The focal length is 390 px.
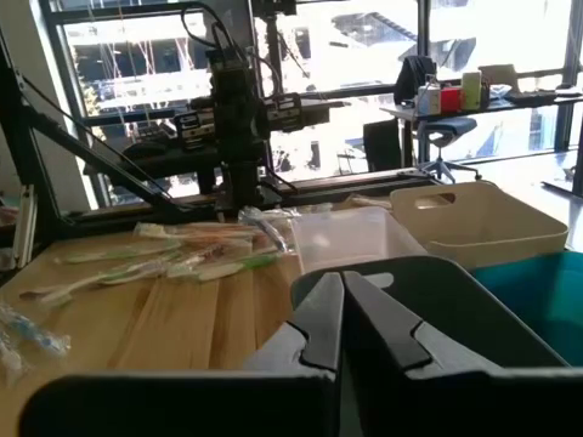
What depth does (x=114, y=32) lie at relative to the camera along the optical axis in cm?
332.9

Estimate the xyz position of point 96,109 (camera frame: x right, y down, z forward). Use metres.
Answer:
(-1.709, -0.955, 3.518)

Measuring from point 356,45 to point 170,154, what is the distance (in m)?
2.894

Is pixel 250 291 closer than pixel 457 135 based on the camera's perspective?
Yes

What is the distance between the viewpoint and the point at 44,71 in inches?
125.16

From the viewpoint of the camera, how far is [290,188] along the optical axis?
80.0 cm

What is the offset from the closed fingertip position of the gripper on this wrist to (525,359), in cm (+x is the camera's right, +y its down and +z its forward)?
(12.8, 6.9, 12.5)

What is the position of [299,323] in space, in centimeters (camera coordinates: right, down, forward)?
(0.2, 2.0, 7.3)

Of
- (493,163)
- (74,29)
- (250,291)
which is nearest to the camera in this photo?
(250,291)

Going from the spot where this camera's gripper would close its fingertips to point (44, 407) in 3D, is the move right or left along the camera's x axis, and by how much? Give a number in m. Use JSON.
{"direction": "left", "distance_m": 0.038}

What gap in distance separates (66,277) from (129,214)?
0.220 meters

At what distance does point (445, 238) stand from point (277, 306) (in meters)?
0.260

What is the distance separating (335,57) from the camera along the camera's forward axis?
11.535 feet

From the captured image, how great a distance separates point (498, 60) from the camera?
140.25 inches

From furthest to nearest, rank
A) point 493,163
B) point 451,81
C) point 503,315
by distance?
point 493,163 → point 451,81 → point 503,315

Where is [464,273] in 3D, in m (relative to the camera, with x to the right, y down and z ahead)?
(0.138, 0.044, 0.306)

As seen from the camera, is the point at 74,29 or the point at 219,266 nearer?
the point at 219,266

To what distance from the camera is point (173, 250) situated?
61.1 centimetres

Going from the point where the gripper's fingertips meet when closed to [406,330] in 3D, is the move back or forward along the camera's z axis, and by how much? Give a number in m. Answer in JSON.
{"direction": "back", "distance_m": 0.039}

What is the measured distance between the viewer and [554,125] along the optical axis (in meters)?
3.610

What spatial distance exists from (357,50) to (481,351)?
11.925 feet

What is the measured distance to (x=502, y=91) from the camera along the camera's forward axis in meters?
2.435

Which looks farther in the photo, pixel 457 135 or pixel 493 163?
pixel 493 163

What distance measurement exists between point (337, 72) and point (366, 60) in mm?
284

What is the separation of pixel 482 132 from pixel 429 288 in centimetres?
379.1

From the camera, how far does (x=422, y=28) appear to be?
3441 mm

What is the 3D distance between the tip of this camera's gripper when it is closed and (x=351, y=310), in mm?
23
